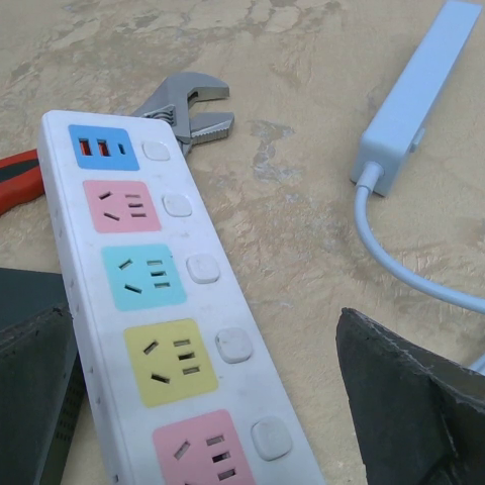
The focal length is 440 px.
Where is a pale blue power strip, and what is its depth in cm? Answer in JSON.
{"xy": [394, 133], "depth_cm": 25.0}
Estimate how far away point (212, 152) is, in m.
0.300
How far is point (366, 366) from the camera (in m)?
0.119
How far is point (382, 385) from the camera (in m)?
0.107
